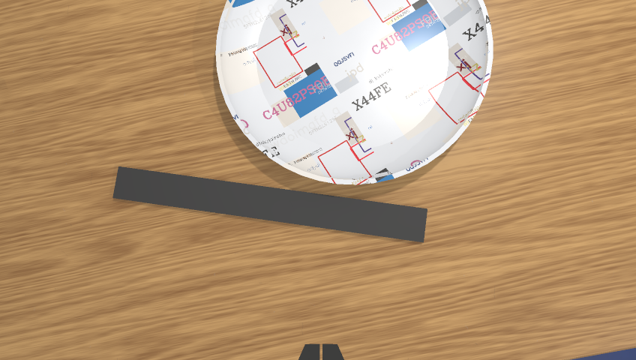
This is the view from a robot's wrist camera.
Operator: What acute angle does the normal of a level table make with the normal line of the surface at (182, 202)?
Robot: about 0°
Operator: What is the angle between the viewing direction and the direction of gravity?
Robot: about 6°
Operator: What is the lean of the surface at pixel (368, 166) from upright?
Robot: about 62°
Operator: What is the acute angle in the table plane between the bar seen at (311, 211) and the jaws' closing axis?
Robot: about 8°
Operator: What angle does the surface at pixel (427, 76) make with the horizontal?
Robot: about 0°
